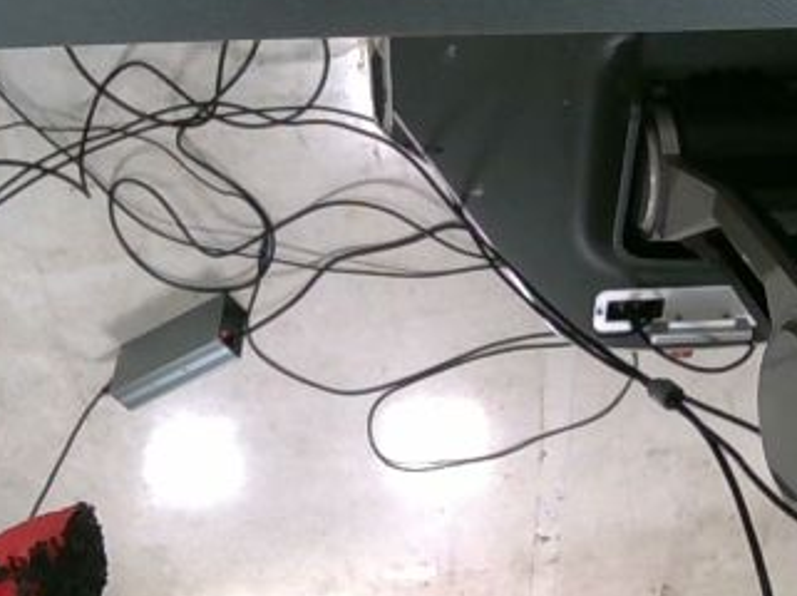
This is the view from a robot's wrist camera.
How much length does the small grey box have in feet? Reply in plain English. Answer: My estimate is 0.8 ft.
